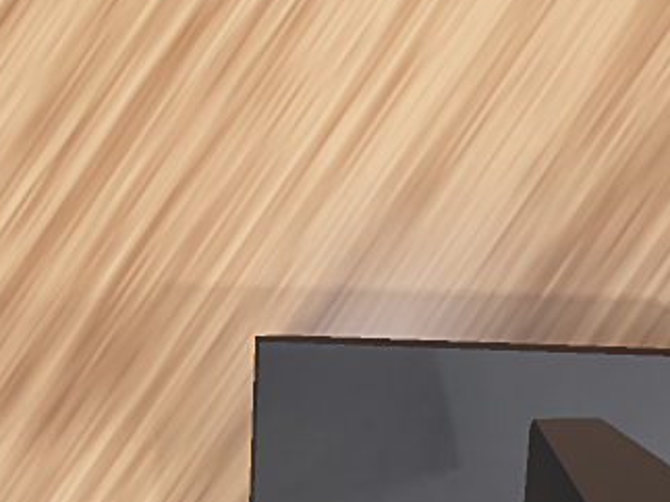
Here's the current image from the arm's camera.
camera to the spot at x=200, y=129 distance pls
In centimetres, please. 15.6
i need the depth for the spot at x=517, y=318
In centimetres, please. 15.0
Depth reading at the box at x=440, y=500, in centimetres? 11.5
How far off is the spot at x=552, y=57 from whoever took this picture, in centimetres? 15.4
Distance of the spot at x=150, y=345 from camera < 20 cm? Yes
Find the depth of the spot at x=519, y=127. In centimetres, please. 15.3
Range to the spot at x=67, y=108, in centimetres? 15.7
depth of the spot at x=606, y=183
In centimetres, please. 15.2
